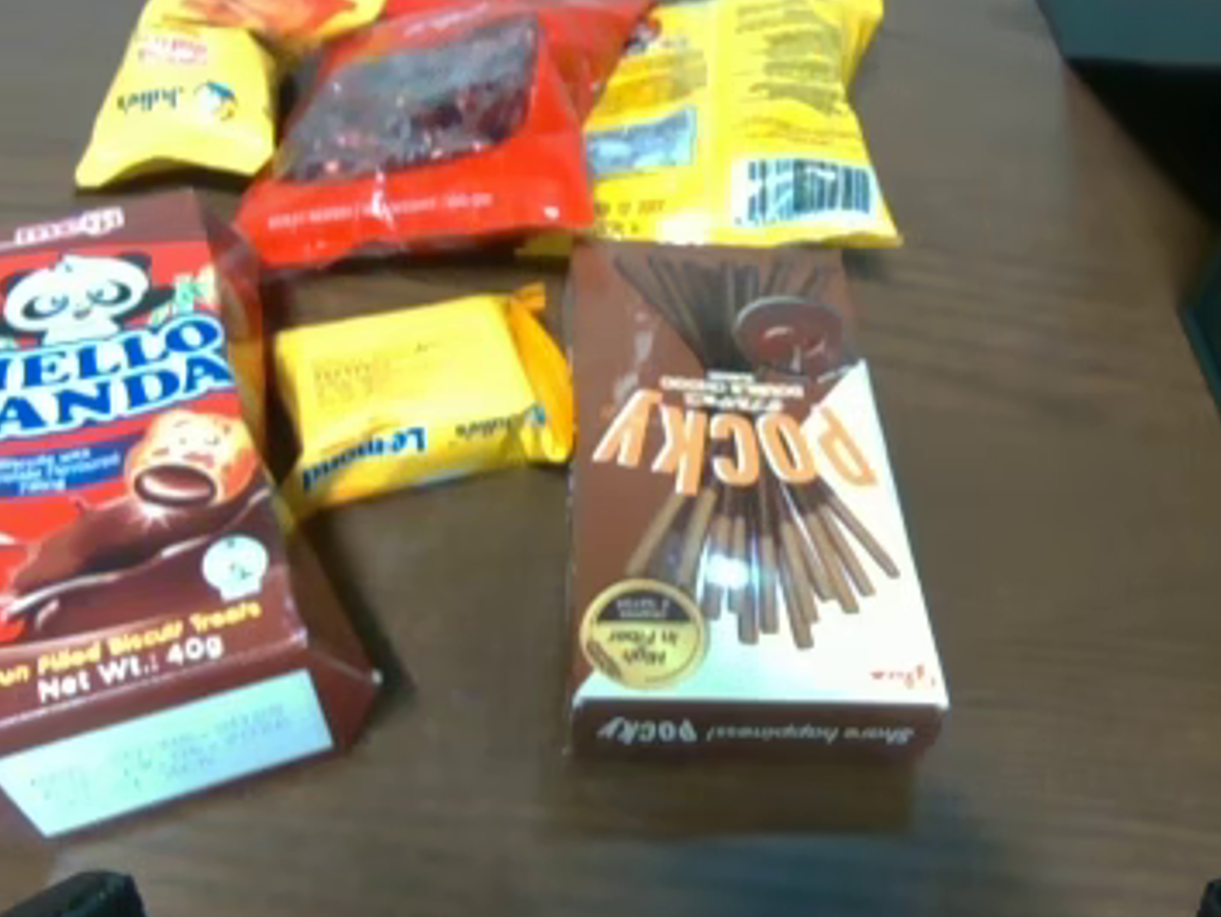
> How much does the yellow packet at pixel x=422, y=387 measure along its longest side? Use cm.
roughly 6.5 cm
